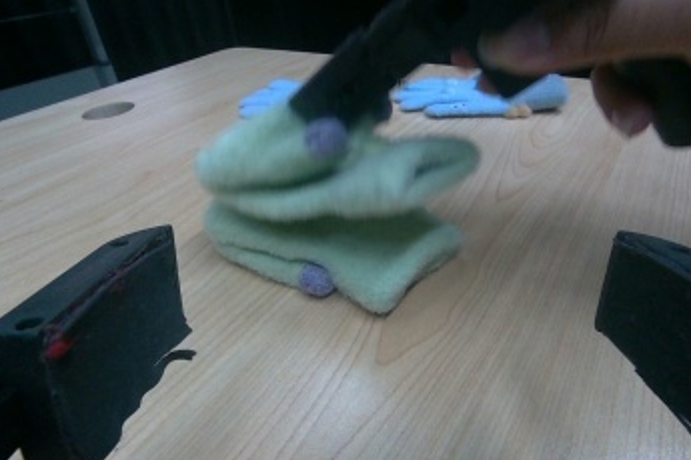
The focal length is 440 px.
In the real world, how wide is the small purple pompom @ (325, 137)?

I'd put it at 1.6 cm.

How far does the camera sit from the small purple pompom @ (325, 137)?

About 16.1 cm.

